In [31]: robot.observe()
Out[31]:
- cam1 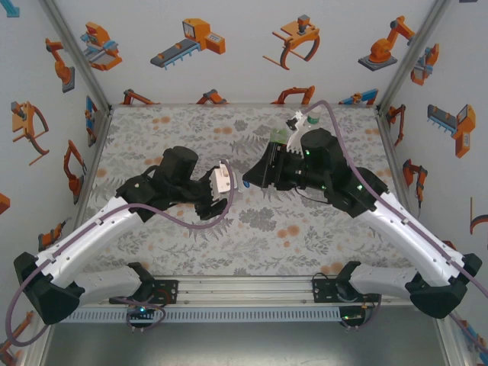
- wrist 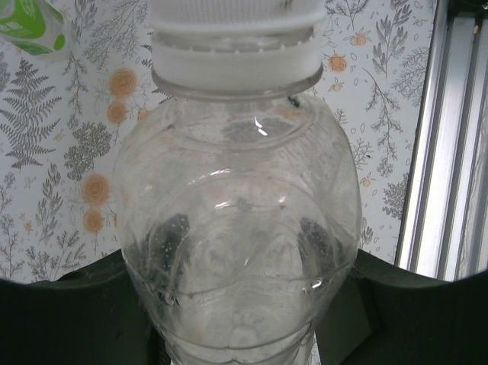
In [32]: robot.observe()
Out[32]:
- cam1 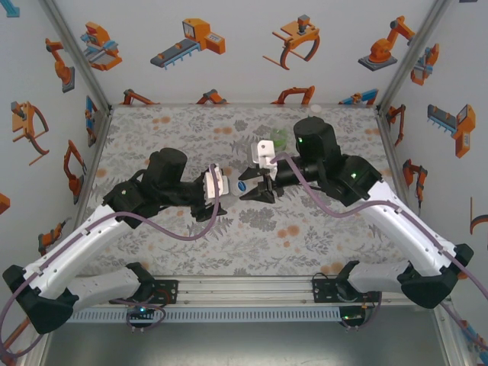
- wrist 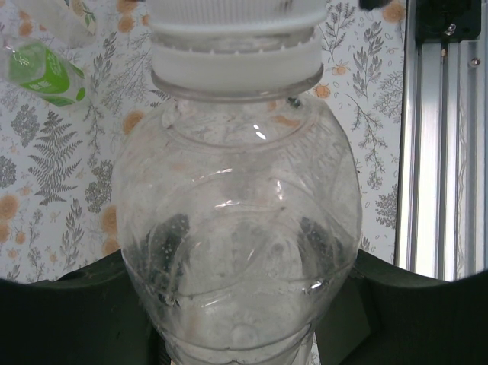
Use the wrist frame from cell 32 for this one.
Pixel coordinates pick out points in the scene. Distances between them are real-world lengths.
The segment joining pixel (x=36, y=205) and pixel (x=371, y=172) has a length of 19.6 inches.
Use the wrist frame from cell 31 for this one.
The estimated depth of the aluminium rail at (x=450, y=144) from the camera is 13.1 inches.
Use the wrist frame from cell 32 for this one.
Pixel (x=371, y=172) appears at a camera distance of 14.6 inches.
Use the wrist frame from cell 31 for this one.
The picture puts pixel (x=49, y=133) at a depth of 16.1 inches.
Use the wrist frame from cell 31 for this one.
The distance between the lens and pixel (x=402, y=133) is 13.5 inches.
